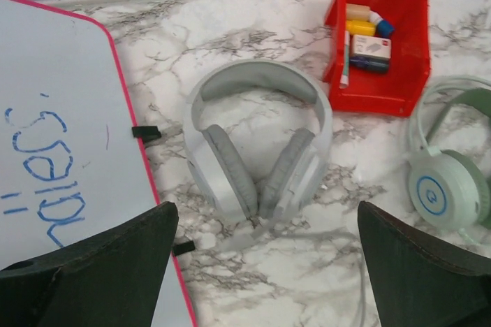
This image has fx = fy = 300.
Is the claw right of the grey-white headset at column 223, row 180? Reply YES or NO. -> YES
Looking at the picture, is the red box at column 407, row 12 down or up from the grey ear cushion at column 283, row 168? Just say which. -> up
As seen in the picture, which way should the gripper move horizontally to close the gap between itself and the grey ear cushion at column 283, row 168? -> right
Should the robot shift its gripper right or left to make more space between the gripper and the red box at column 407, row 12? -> left
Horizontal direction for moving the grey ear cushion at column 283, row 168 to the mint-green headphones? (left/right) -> right
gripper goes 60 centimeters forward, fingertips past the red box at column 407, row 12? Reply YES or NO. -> YES
